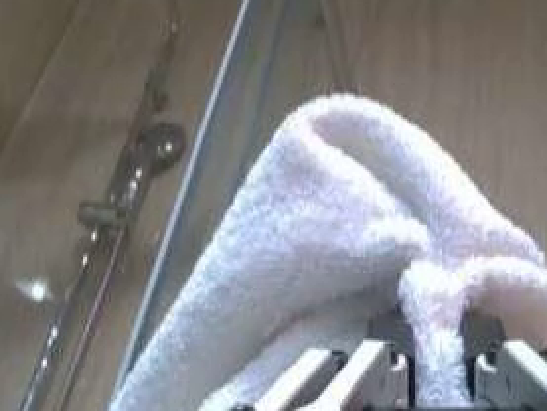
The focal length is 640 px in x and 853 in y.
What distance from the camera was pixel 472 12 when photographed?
1531 mm

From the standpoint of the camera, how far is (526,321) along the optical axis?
8.62 inches

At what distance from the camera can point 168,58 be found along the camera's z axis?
5.684ft

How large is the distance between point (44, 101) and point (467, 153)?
1.088 metres

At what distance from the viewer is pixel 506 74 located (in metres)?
1.421

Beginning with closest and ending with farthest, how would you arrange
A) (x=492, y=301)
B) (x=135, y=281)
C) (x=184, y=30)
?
1. (x=492, y=301)
2. (x=135, y=281)
3. (x=184, y=30)

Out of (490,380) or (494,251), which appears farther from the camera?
(494,251)

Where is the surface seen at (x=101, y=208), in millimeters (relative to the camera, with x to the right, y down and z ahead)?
(-360, -2, 1487)

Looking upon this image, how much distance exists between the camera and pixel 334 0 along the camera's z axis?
52.33 inches

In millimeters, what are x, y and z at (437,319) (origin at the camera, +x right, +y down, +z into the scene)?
(54, 28, 210)

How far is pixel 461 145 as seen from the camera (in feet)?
4.483

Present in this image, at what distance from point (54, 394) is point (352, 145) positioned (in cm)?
123.1

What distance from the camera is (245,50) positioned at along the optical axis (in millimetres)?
992

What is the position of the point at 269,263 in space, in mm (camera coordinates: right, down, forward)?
(-1, 15, 240)

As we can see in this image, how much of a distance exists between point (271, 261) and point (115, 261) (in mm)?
1272

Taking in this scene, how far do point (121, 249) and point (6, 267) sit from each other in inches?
10.18

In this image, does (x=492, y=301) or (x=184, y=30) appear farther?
(x=184, y=30)

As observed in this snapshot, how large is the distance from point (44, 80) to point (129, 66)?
0.757 ft

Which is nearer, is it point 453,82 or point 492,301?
point 492,301

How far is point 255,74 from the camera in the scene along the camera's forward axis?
3.338 ft

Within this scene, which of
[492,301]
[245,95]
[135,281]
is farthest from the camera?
[135,281]

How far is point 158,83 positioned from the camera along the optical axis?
5.564 ft

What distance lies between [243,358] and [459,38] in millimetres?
1391
